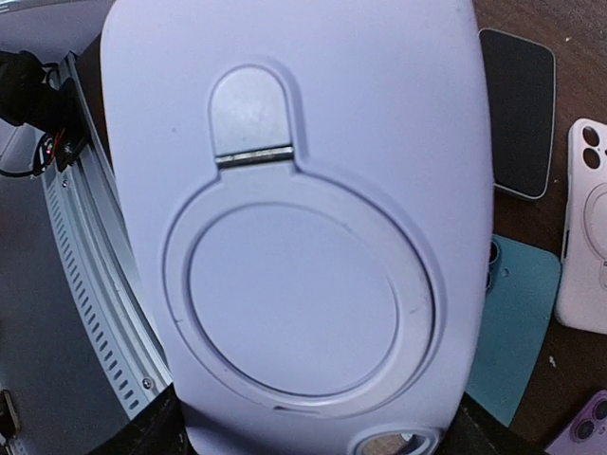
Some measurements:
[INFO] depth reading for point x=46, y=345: 29cm
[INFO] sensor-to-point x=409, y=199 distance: 5cm
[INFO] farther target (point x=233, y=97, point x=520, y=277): point x=520, y=277
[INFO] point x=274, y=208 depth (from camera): 6cm
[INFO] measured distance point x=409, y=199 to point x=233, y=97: 4cm
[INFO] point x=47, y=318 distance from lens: 30cm
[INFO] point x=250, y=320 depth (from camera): 6cm
